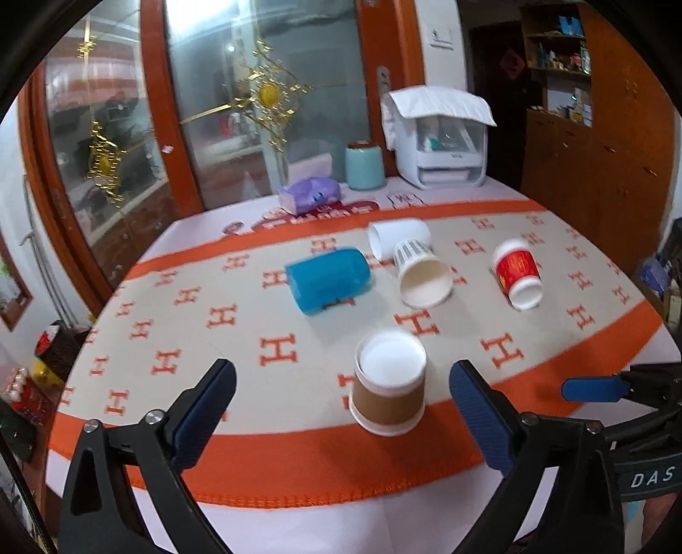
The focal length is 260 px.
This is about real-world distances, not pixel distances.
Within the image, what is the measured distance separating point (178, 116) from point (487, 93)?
8.877 feet

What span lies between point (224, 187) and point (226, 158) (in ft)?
0.333

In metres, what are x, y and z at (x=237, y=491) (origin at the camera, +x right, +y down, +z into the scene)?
(-0.095, 0.188, 0.175)

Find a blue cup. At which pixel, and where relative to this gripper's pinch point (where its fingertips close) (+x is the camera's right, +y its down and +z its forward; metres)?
(328, 279), offset (-0.014, -0.047, 0.203)

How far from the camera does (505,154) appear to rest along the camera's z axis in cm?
180.4

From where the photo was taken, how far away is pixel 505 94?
1.410 metres

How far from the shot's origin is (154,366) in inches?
11.68

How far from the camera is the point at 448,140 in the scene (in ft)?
1.979

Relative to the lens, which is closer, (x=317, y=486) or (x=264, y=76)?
(x=317, y=486)

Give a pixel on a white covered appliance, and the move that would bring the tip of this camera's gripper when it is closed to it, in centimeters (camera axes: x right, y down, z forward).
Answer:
(441, 141), offset (28.2, -44.4, 47.1)

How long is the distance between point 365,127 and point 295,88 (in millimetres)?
258

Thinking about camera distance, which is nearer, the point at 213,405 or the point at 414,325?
the point at 213,405

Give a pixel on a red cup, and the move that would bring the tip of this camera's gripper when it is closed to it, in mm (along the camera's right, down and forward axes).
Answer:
(518, 273), offset (236, -56, 158)

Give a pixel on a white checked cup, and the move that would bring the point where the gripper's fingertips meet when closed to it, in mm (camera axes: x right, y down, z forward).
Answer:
[420,273], offset (102, -55, 189)

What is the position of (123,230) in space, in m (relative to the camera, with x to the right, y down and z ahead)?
(-1.178, -0.320, 1.040)

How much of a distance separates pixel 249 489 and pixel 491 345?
304 millimetres

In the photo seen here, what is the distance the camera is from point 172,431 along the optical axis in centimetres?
6.1

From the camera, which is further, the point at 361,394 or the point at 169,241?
the point at 169,241

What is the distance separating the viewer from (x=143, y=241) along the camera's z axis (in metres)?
1.153

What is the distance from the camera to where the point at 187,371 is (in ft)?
0.951

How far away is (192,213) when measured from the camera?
779mm

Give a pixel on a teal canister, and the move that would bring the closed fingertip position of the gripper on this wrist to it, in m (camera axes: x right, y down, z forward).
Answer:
(365, 166), offset (0.069, -0.369, 0.529)

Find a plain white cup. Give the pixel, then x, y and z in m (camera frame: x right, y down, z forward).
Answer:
[399,237], at (0.091, -0.080, 0.390)
